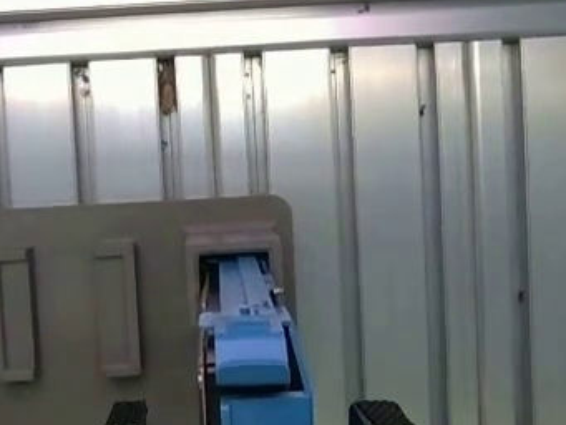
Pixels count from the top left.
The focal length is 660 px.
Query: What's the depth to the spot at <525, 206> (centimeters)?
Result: 32.3
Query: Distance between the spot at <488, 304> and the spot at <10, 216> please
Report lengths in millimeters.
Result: 225
